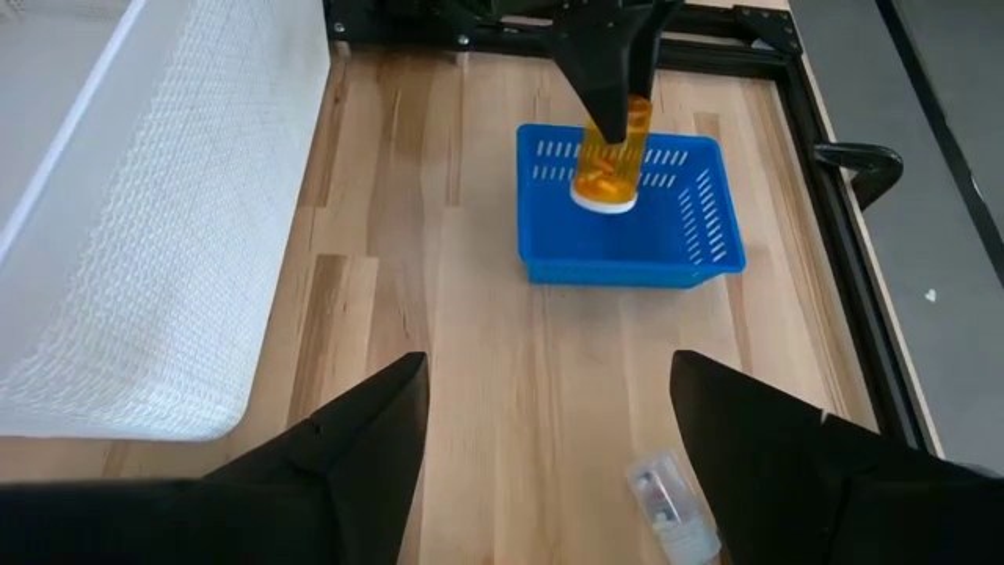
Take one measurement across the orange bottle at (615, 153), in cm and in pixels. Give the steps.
Physical size ≈ 3.8 cm
Endpoints: (582, 147), (642, 158)
Apparent size = sqrt((642 - 582)^2 + (158 - 147)^2) = 61 px
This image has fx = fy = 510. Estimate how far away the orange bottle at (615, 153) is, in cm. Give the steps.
Depth = focal length * physical size / apparent size = 510 * 3.8 / 61 = 31.8 cm
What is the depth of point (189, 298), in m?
0.226
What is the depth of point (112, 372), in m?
0.179
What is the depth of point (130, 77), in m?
0.162
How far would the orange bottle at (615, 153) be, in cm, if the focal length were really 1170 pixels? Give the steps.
Depth = focal length * physical size / apparent size = 1170 * 3.8 / 61 = 72.9 cm
